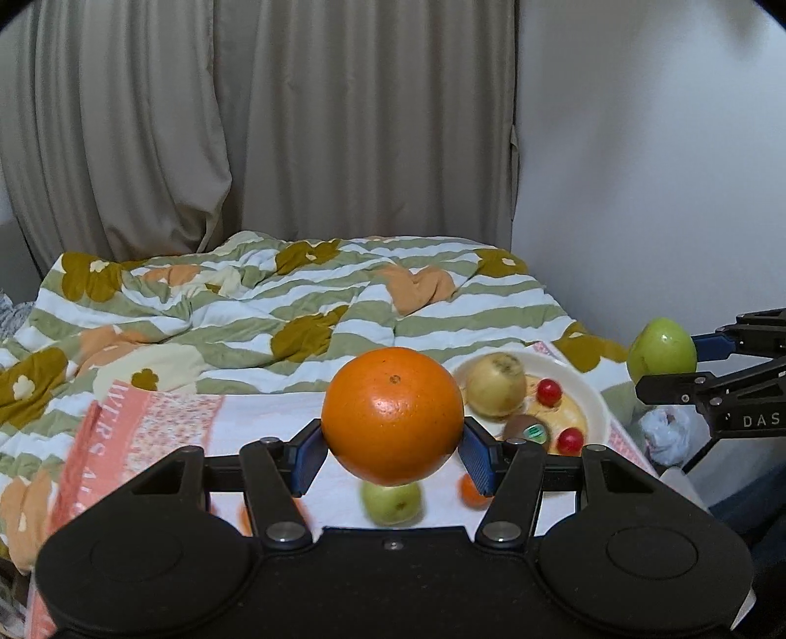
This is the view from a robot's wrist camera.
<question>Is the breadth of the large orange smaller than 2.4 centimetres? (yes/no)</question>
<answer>No.</answer>
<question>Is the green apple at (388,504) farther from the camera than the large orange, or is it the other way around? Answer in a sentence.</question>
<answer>It's the green apple.</answer>
